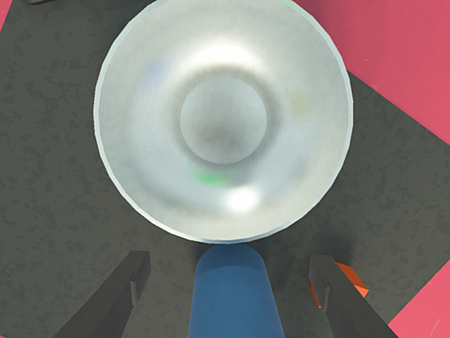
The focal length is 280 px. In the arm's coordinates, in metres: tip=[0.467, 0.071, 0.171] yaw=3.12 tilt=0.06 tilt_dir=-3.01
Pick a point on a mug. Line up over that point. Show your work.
Mug: at (233, 296)
Spot straight below the gripper: (222, 172)
Offset right in the image ≈ 0.006 m
Offset up in the image ≈ -0.067 m
Image right, in the arm's axes = (cos(yaw), sin(yaw)) = (cos(3.12), sin(3.12)) = (-1.000, 0.022)
Image up, in the arm's axes = (-sin(yaw), cos(yaw)) = (-0.022, -1.000)
Move = offset right × image right + offset up × image up = 0.006 × (-1.000, 0.022) + (-0.067) × (-0.022, -1.000) = (-0.005, 0.067) m
New position = tip + move = (0.467, 0.071) + (-0.005, 0.067) = (0.462, 0.138) m
Length of the move = √((-0.005)² + 0.067²) = 0.067 m
Lined up before the move (within 0.02 m)? 0.067 ≥ 0.02, so no
